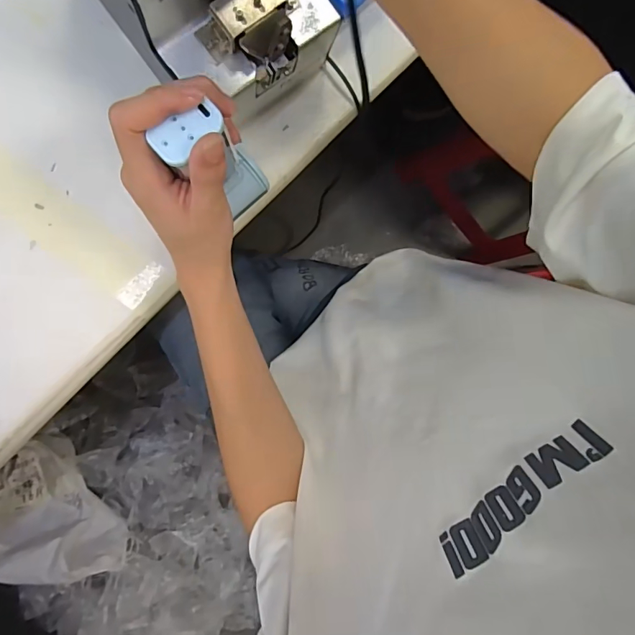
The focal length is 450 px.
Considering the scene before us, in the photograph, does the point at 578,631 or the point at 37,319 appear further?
the point at 37,319

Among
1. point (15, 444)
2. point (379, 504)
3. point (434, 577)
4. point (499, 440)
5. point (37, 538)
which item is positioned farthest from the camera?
point (37, 538)

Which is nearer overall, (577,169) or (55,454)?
(577,169)

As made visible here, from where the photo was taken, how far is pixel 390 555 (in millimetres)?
296

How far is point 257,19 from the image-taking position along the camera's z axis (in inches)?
11.00

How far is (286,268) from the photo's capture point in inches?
22.88

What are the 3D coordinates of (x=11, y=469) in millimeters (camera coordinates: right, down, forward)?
(-659, 325, 983)

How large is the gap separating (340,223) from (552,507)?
924 mm

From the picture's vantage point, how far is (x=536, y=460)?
26.3 cm

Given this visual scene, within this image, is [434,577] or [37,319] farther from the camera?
[37,319]

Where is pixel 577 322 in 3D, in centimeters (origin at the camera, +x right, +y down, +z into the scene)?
(16.0, 0.2, 28.9)

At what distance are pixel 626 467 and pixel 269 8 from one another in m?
0.326

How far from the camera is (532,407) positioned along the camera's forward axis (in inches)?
11.55

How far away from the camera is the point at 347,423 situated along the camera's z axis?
0.434 m

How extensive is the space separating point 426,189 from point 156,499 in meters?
0.982

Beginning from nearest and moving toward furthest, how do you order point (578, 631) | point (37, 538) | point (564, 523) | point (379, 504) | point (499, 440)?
point (578, 631) → point (564, 523) → point (499, 440) → point (379, 504) → point (37, 538)

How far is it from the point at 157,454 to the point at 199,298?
88.2 cm

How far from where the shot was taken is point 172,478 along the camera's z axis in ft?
3.588

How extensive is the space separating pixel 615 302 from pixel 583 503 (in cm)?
11.7

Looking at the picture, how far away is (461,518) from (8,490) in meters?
1.053

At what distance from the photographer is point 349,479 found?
0.377 metres

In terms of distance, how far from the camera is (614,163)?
0.831ft

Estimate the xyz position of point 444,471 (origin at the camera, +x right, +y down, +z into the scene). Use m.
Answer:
(0.085, 0.102, 0.316)
